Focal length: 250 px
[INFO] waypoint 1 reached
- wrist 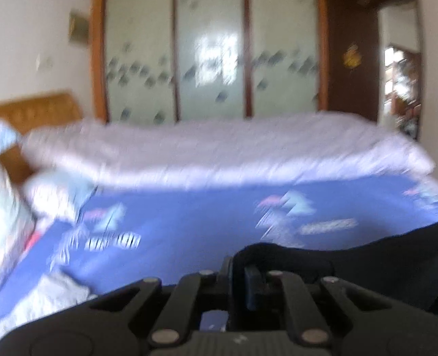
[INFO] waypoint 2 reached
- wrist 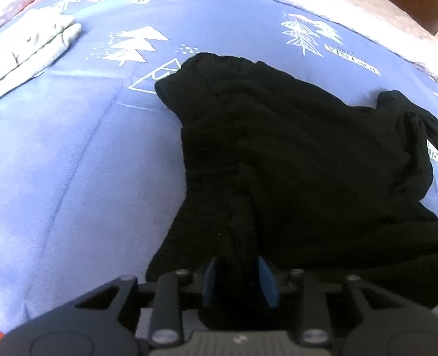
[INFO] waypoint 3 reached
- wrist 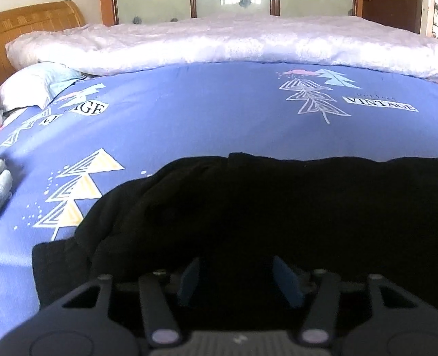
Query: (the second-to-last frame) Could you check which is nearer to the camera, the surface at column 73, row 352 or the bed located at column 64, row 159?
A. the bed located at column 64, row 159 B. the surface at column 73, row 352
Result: B
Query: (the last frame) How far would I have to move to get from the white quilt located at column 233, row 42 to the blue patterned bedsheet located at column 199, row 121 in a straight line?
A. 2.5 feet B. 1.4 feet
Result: B
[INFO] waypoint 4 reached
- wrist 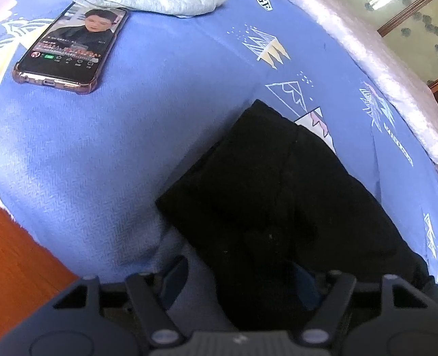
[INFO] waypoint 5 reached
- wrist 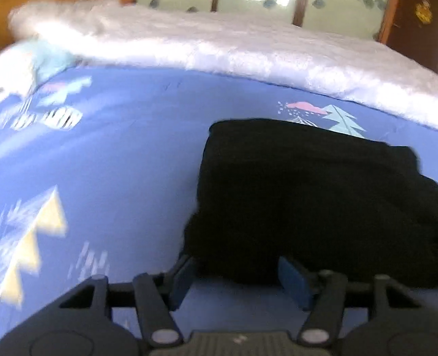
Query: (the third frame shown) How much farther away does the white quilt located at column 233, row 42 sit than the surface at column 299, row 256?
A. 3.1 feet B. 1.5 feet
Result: B
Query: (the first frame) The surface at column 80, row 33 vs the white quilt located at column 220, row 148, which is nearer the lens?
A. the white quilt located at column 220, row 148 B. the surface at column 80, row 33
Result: A
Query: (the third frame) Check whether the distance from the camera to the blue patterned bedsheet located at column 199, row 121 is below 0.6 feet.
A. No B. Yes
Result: A
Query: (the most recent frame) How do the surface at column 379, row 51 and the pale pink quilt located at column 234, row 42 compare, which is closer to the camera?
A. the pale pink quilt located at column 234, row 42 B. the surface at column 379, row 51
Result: A
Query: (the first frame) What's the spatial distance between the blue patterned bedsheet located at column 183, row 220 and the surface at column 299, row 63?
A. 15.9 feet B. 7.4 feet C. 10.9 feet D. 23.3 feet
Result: B
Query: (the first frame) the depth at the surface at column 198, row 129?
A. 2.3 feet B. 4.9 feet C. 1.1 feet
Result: B
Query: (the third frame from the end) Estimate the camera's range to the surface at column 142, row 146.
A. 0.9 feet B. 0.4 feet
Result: A
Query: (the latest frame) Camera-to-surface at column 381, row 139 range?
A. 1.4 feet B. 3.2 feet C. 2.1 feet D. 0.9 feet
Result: A
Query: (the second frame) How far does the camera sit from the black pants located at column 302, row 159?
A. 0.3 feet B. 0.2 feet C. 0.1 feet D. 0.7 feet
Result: D
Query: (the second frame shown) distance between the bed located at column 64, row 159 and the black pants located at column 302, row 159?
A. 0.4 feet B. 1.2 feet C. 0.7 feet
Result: C
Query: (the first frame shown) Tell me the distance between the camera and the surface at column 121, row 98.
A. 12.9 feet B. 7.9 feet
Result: B
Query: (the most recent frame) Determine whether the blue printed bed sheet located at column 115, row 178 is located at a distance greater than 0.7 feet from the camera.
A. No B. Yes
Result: B
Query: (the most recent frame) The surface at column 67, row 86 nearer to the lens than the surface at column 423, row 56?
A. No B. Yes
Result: B
